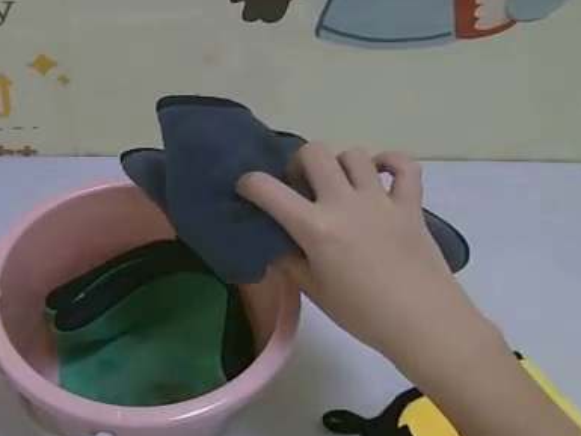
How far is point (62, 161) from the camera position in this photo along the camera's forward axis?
68.9 centimetres

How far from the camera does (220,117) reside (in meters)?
0.37

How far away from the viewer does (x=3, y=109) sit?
0.63 metres

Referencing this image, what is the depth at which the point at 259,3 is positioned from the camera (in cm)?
58.2

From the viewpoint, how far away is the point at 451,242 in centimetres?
42.5

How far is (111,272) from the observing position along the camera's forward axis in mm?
518

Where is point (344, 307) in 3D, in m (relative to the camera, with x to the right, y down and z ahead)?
(0.023, 0.046, 0.345)

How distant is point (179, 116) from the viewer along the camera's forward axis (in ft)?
1.18

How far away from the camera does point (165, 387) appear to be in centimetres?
46.4

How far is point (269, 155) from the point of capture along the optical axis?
1.276 ft

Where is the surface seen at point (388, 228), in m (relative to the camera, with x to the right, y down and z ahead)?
(0.044, 0.005, 0.354)
